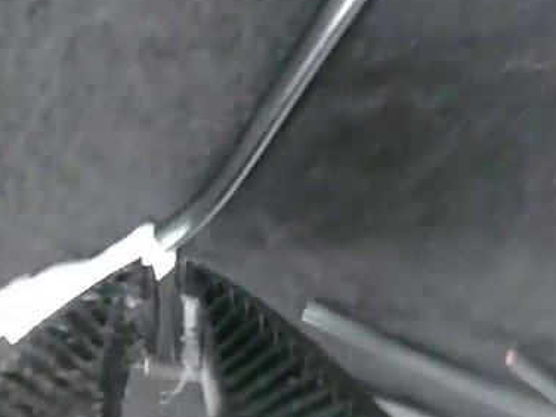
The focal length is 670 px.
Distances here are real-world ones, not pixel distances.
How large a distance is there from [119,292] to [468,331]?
3.17 inches

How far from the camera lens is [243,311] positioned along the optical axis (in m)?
0.118

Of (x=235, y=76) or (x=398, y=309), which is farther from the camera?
(x=398, y=309)

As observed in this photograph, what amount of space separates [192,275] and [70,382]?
3.8cm

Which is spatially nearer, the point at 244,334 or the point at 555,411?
the point at 244,334

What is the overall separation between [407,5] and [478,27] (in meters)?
0.011

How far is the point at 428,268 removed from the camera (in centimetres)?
14.1

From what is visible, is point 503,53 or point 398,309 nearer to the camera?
point 503,53

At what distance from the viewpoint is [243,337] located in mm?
111

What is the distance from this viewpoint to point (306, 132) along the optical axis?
11.7 centimetres

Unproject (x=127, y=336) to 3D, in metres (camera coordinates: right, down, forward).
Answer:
(-0.026, 0.022, 0.116)

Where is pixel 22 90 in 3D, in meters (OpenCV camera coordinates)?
(-0.044, -0.020, 0.111)

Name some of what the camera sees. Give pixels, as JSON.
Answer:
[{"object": "white plug", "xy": [55, 293]}]

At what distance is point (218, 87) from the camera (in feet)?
0.364

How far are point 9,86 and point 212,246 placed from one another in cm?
5.1

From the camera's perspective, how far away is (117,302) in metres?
0.116

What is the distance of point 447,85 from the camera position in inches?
4.36

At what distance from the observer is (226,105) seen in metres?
0.113
